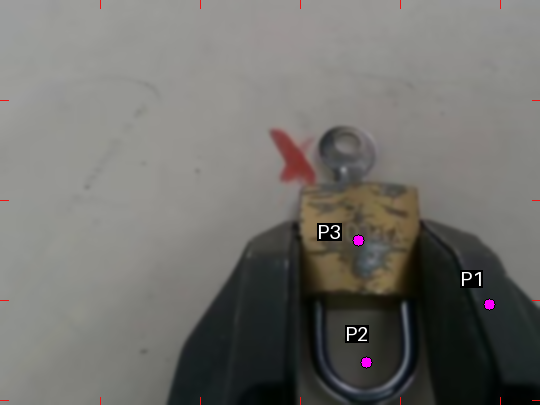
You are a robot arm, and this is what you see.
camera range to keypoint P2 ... 92 mm.
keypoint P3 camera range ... 90 mm.
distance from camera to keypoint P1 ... 65 mm.
